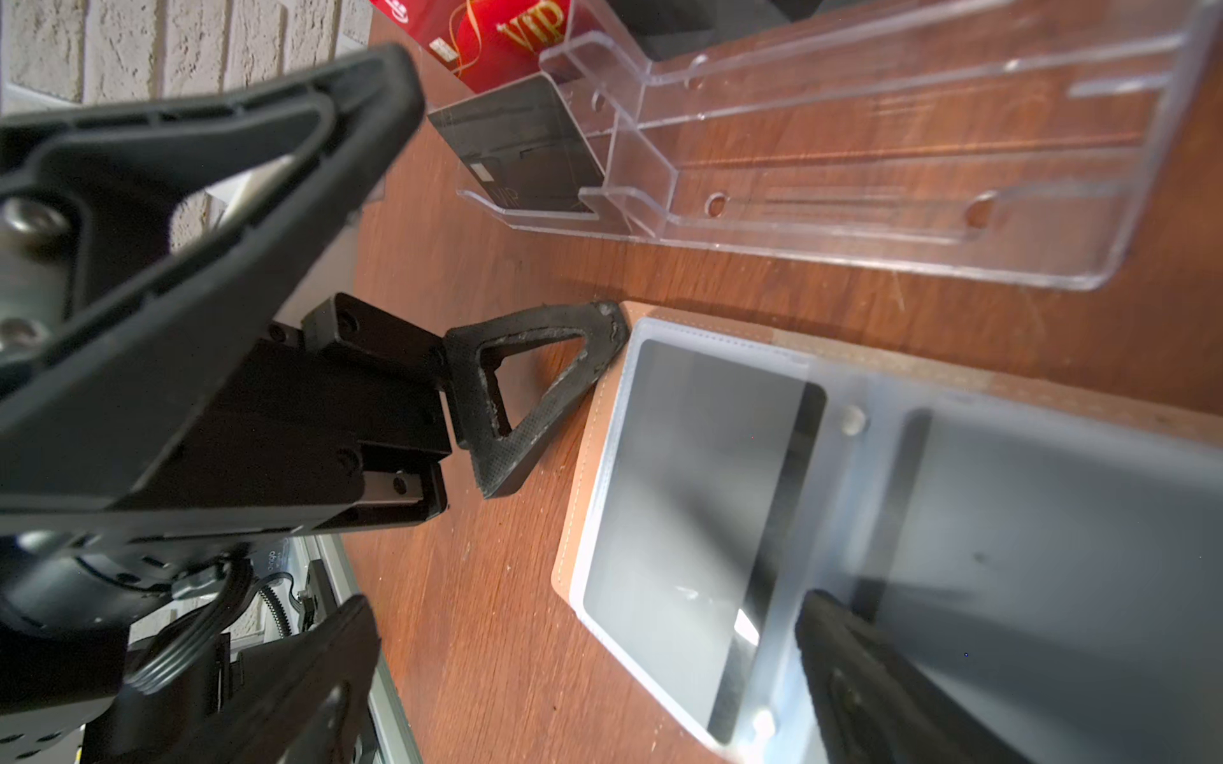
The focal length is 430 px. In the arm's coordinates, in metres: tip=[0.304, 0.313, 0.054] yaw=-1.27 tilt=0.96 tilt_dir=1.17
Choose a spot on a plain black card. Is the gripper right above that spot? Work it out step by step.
Plain black card: pixel (511, 134)
Going straight down, the gripper lands at: (677, 575)
Gap right in the picture ≈ -0.047 m
Gap up in the picture ≈ 0.132 m
Picture right, in the arm's axes = (cos(yaw), sin(yaw)) = (cos(-1.27), sin(-1.27)) = (0.296, -0.955)
Picture up, in the arm's axes = (-sin(yaw), cos(yaw)) = (0.955, 0.296)
Move = gap right × picture right + gap up × picture up = -0.047 × (0.296, -0.955) + 0.132 × (0.955, 0.296) = (0.112, 0.084) m
New position = tip + move = (0.304, 0.313) + (0.112, 0.084) = (0.416, 0.397) m
Distance to move = √(0.112² + 0.084²) = 0.140 m
Lined up (within 0.02 m)? 0.140 ≥ 0.02, so no
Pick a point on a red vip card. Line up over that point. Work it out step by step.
Red vip card: pixel (490, 38)
Going straight down, the gripper lands at: (677, 575)
Gap right in the picture ≈ -0.048 m
Gap up in the picture ≈ 0.160 m
Picture right, in the arm's axes = (cos(yaw), sin(yaw)) = (cos(-1.27), sin(-1.27)) = (0.296, -0.955)
Picture up, in the arm's axes = (-sin(yaw), cos(yaw)) = (0.955, 0.296)
Move = gap right × picture right + gap up × picture up = -0.048 × (0.296, -0.955) + 0.160 × (0.955, 0.296) = (0.139, 0.093) m
New position = tip + move = (0.304, 0.313) + (0.139, 0.093) = (0.443, 0.406) m
Distance to move = √(0.139² + 0.093²) = 0.167 m
Lined up already (within 0.02 m)? 0.167 ≥ 0.02, so no
